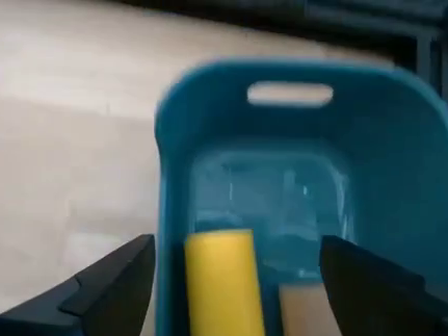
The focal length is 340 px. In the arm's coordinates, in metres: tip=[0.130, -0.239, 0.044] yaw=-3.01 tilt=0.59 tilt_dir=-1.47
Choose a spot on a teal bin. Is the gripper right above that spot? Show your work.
Teal bin: at (412, 187)
Going straight down, the gripper lands at: (230, 249)
Error right in the image ≈ 0.071 m
Error up in the image ≈ 0.023 m
Image right, in the arm's axes = (cos(yaw), sin(yaw)) = (cos(-3.01), sin(-3.01)) = (-0.991, -0.131)
Image up, in the arm's axes = (-sin(yaw), cos(yaw)) = (0.131, -0.991)
Move = error right × image right + error up × image up = 0.071 × (-0.991, -0.131) + 0.023 × (0.131, -0.991) = (-0.067, -0.032) m
Target = tip + move = (0.130, -0.239) + (-0.067, -0.032) = (0.063, -0.271) m
Length of the move = √((-0.067)² + (-0.032)²) = 0.074 m
Lined up (within 0.02 m)? 0.074 ≥ 0.02, so no
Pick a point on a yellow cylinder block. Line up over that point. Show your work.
Yellow cylinder block: at (222, 291)
Going straight down, the gripper lands at: (230, 249)
Error right in the image ≈ -0.003 m
Error up in the image ≈ -0.016 m
Image right, in the arm's axes = (cos(yaw), sin(yaw)) = (cos(-3.01), sin(-3.01)) = (-0.991, -0.131)
Image up, in the arm's axes = (-sin(yaw), cos(yaw)) = (0.131, -0.991)
Move = error right × image right + error up × image up = -0.003 × (-0.991, -0.131) + (-0.016) × (0.131, -0.991) = (0.001, 0.016) m
Target = tip + move = (0.130, -0.239) + (0.001, 0.016) = (0.131, -0.223) m
Length of the move = √(0.001² + 0.016²) = 0.016 m
Lined up already (within 0.02 m)? 0.016 < 0.02, so yes
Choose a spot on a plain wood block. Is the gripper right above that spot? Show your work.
Plain wood block: at (313, 322)
Going straight down, the gripper lands at: (230, 249)
Error right in the image ≈ 0.035 m
Error up in the image ≈ -0.029 m
Image right, in the arm's axes = (cos(yaw), sin(yaw)) = (cos(-3.01), sin(-3.01)) = (-0.991, -0.131)
Image up, in the arm's axes = (-sin(yaw), cos(yaw)) = (0.131, -0.991)
Move = error right × image right + error up × image up = 0.035 × (-0.991, -0.131) + (-0.029) × (0.131, -0.991) = (-0.038, 0.024) m
Target = tip + move = (0.130, -0.239) + (-0.038, 0.024) = (0.092, -0.215) m
Length of the move = √((-0.038)² + 0.024²) = 0.045 m
Lined up (within 0.02 m)? 0.045 ≥ 0.02, so no
